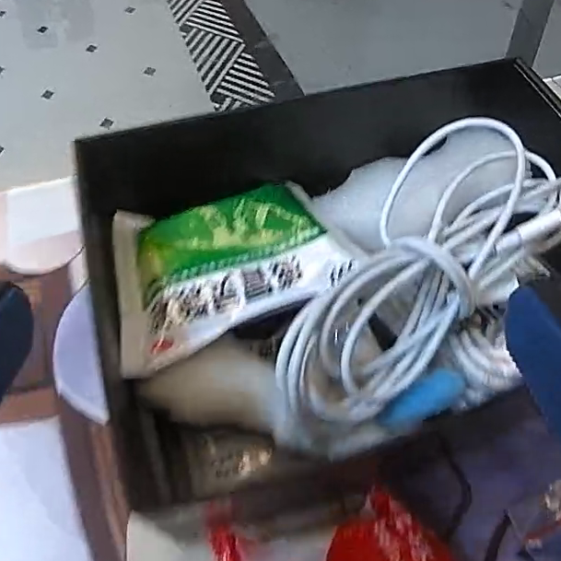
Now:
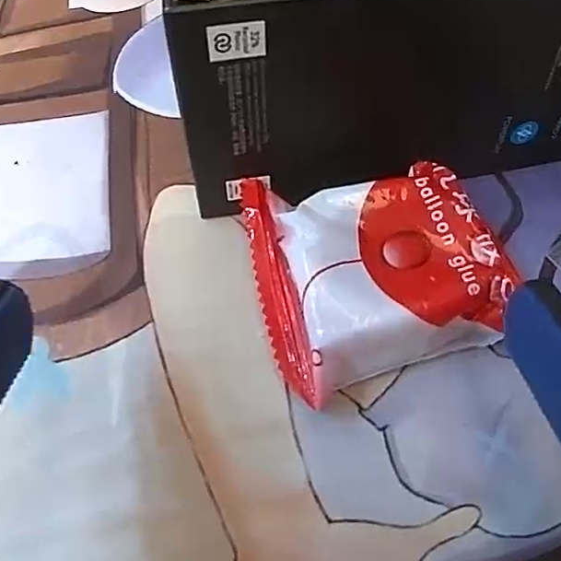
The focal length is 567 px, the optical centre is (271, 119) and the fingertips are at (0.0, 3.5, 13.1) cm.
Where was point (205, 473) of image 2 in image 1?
out of view
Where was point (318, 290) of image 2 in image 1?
out of view
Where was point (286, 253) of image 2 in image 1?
out of view
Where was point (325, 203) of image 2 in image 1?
[290, 556]
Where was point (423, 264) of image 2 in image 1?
out of view
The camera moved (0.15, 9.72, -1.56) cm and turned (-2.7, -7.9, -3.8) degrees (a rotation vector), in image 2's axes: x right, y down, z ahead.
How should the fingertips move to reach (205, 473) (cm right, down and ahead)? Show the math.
In image 1: out of view, so can't triangulate
Estimated depth ≈ 11.4 cm
Right of the camera ≈ -1.5 cm
Down from the camera ≈ 8.3 cm
Offset = (right, down, depth) − fingertips = (-1.5, 8.3, 11.4) − (0.0, 3.5, 13.1) = (-1.5, 4.8, -1.7) cm
If I closed now, would that point be between the fingertips? no
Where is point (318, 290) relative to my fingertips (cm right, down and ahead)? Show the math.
In image 1: out of view, so can't triangulate
Estimated depth ≈ 12.5 cm
Right of the camera = (x − centre x) × depth ÷ focal length = (318 − 271) × 12.5 ÷ 567 = 1.0 cm
Down from the camera = (y − centre y) × depth ÷ focal length = (290 − 119) × 12.5 ÷ 567 = 3.8 cm
Offset = (right, down, depth) − fingertips = (1.0, 3.8, 12.5) − (0.0, 3.5, 13.1) = (1.0, 0.3, -0.6) cm
If I closed now, would that point be between the fingertips? yes
